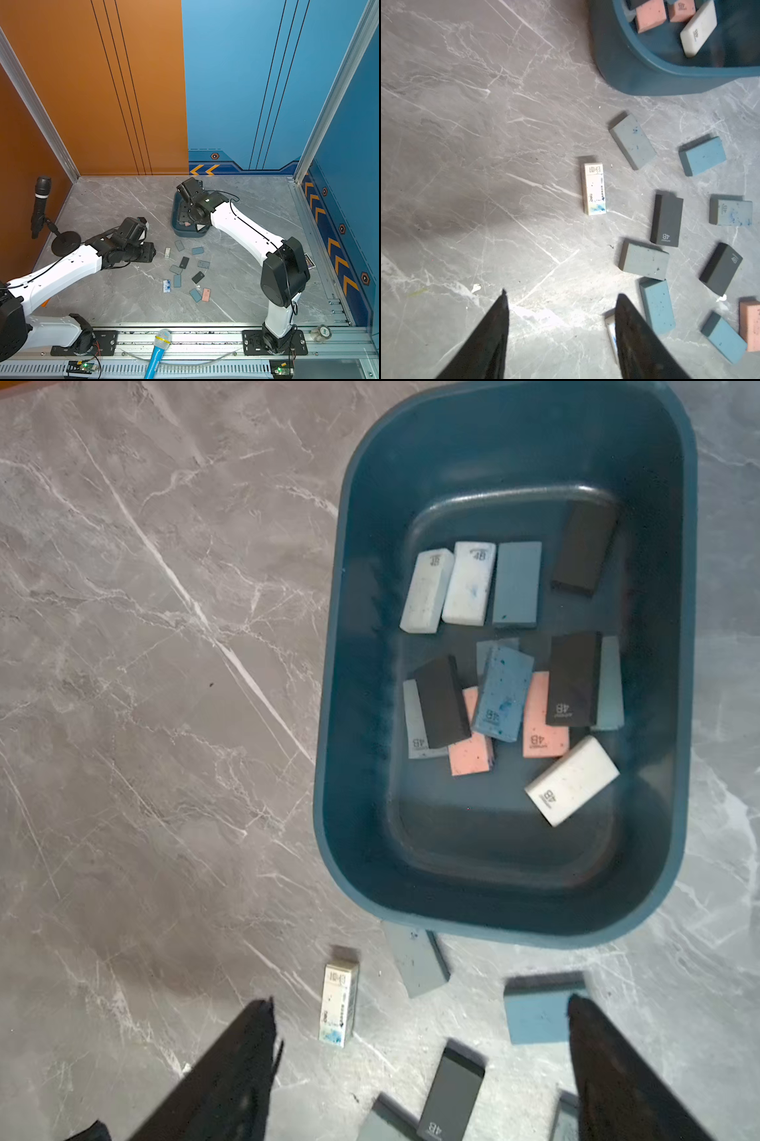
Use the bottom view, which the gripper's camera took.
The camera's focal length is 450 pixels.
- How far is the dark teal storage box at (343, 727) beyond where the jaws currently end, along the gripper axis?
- 6.1 inches
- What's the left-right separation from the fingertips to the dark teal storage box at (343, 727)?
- left: 1.7 inches
